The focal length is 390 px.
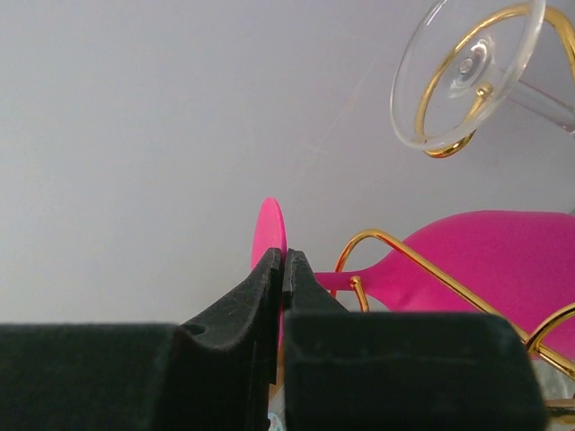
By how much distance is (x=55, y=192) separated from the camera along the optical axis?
0.353 metres

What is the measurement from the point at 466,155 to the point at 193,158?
0.249m

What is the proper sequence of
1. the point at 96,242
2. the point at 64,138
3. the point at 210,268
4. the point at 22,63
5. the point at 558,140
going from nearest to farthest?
the point at 22,63 → the point at 64,138 → the point at 558,140 → the point at 96,242 → the point at 210,268

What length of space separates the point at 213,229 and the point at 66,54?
0.193 m

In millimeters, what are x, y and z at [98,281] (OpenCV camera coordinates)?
(-208, 73, 436)

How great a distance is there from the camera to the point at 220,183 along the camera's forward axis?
358mm

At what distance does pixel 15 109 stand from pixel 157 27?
132 millimetres

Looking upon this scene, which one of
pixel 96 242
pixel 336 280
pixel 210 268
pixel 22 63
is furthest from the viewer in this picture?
pixel 210 268

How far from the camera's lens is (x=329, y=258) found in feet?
1.443

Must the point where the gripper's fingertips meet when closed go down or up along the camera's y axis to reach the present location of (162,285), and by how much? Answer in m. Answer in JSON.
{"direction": "down", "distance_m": 0.061}

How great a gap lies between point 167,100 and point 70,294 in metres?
0.276

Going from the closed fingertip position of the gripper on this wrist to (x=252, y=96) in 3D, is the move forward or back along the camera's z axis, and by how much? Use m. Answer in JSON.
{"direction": "forward", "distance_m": 0.154}

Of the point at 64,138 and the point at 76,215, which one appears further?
the point at 76,215

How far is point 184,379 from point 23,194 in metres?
0.389

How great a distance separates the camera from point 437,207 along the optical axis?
39.9cm

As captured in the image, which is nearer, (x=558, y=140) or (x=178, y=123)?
(x=178, y=123)

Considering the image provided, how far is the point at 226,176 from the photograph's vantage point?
0.353m

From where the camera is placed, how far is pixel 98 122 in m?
0.312

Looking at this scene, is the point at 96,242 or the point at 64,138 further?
the point at 96,242

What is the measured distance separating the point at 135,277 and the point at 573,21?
464mm

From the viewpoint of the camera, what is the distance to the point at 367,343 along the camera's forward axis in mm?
33

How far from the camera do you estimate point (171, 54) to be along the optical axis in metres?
0.279

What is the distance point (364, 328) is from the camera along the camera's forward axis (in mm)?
34

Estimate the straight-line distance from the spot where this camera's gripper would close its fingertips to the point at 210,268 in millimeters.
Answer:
301

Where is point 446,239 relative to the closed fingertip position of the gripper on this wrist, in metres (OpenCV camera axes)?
(0.075, -0.007, 0.031)

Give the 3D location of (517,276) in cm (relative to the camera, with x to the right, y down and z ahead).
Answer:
(10.0, 2.7, 16.6)

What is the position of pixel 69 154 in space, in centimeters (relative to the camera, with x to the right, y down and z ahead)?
(-18.2, -5.1, 32.9)
